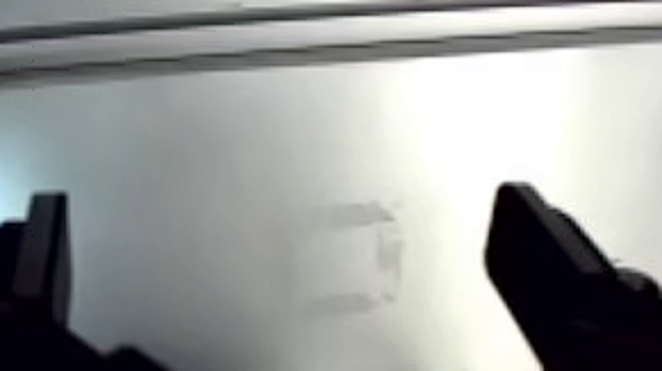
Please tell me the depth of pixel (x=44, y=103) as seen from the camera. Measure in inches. The depth is 20.3 in.
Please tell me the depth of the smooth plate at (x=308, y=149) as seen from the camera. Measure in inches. The depth is 22.6 in.
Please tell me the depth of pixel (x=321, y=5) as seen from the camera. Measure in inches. The depth is 21.1 in.
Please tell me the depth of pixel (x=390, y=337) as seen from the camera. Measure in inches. The depth is 26.8 in.
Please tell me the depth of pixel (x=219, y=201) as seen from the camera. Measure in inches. The depth is 22.8 in.
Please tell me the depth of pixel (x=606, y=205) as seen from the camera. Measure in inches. The depth is 25.9 in.
